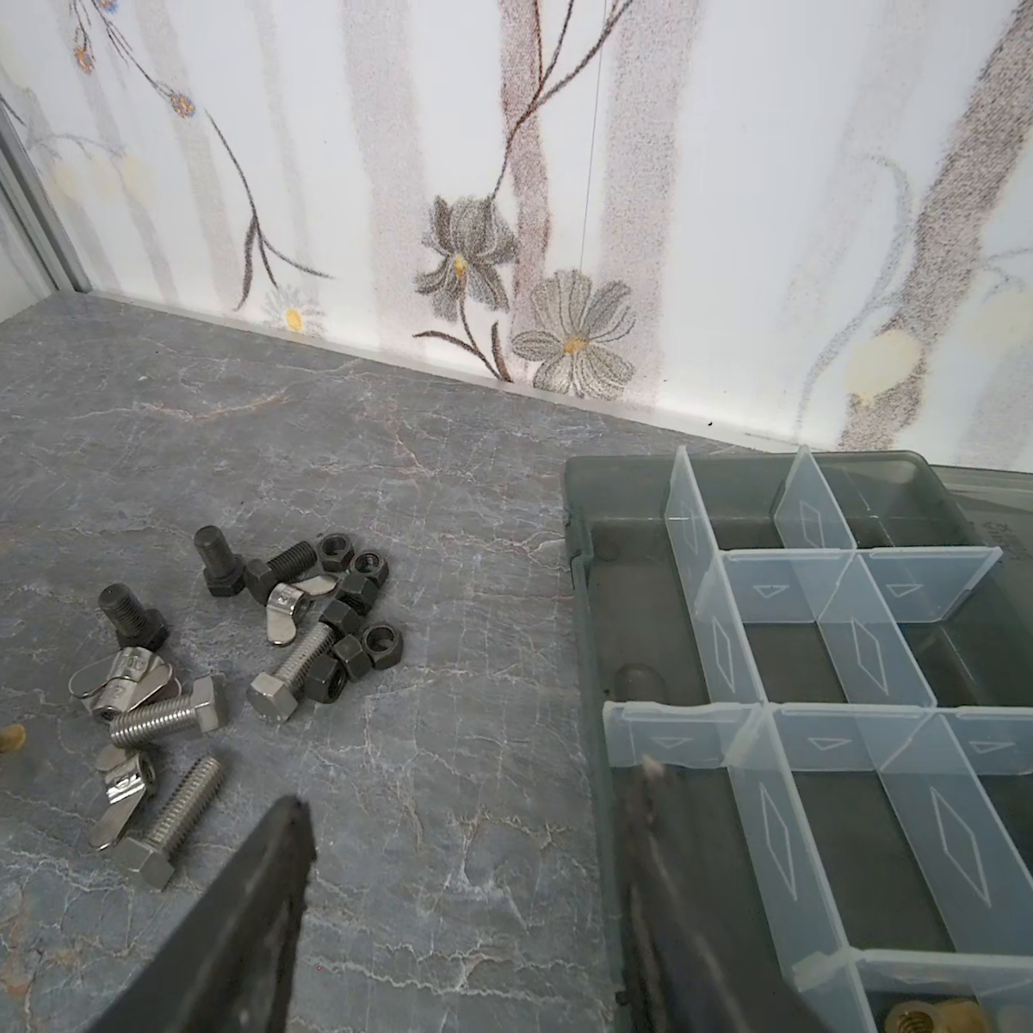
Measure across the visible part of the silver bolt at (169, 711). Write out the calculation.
Actual span ≈ 5.3 cm
Endpoints: (112, 723), (216, 702)
Span in pixels = √((216 - 112)² + (723 - 702)²) = 106 px
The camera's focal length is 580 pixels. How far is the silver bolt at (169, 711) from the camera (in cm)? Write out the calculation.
Distance from the camera = focal length × actual span / span in pixels = 580 × 5.3 / 106 = 29.0 cm
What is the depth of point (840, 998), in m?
0.175
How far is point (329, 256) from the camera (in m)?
0.526
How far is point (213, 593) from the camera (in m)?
0.348
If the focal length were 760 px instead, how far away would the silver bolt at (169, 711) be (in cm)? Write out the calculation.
Distance from the camera = focal length × actual span / span in pixels = 760 × 5.3 / 106 = 38.0 cm
